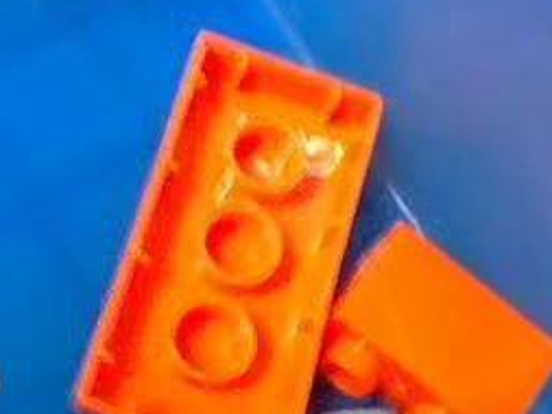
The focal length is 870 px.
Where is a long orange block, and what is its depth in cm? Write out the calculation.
Location: (225, 256)
Opposite edges: (138, 222), (335, 287)
Apparent size = √((335 - 138)² + (287 - 222)²) = 207 px
Real size ≈ 3.0 cm
Depth = focal length × real size / apparent size = 870 × 3.0 / 207 = 12.6 cm
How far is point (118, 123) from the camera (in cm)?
13.9
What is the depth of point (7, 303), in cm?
12.7
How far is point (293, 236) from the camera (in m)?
0.126
